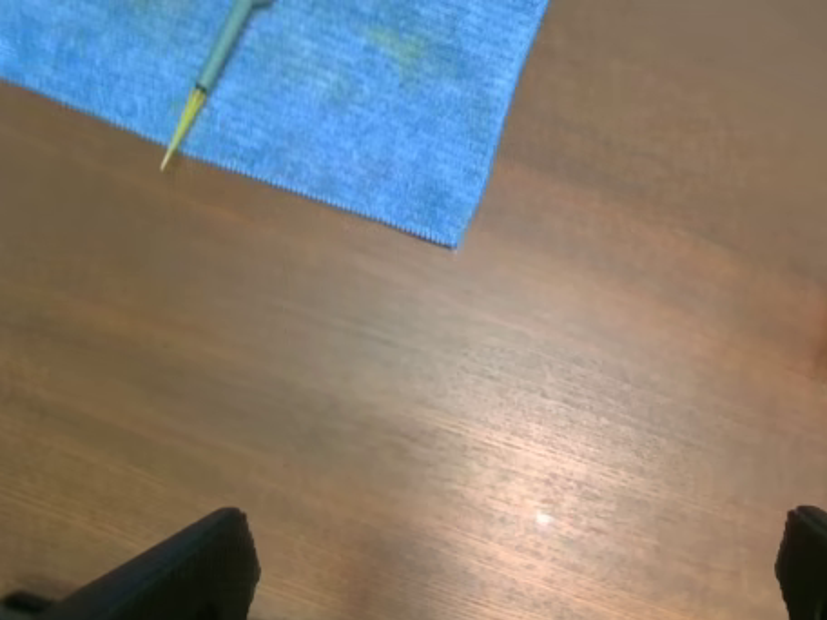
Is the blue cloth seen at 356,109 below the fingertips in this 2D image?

No.

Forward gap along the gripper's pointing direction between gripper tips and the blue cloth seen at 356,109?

29.9 cm.

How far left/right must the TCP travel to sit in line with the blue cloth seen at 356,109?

Left 10.8 cm.

